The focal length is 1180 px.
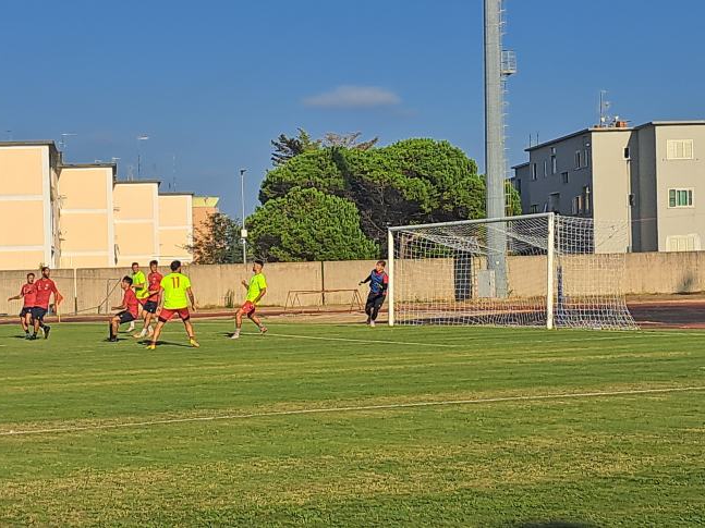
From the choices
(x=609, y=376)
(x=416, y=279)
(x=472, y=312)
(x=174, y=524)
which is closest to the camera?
(x=174, y=524)

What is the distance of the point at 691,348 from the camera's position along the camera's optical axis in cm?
2162

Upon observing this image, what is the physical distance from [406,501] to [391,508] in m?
0.27

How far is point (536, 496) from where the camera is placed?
815 cm

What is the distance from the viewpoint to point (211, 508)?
8.01 meters

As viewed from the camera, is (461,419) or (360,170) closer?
(461,419)

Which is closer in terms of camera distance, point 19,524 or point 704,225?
point 19,524

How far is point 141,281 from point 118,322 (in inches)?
96.5

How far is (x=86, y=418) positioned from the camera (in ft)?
43.4

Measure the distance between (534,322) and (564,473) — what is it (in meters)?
27.1

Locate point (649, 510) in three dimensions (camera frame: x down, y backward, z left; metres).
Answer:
(1.60, -7.65, -1.94)

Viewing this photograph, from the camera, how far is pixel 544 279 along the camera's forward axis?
5449cm

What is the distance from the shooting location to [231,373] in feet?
60.9

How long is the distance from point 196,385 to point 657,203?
2511 inches

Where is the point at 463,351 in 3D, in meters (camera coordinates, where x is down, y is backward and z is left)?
(1.69, -22.73, -2.15)

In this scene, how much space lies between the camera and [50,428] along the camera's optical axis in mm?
12450

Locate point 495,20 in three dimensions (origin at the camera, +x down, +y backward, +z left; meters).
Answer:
(-10.43, -50.27, -6.10)

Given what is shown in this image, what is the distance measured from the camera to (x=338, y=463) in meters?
9.73

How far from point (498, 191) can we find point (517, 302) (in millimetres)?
6438

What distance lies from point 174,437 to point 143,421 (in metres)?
1.41

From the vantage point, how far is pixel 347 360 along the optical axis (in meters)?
21.0

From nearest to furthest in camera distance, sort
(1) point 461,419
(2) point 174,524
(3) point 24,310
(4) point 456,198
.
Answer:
(2) point 174,524, (1) point 461,419, (3) point 24,310, (4) point 456,198

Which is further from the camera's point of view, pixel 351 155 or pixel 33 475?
pixel 351 155
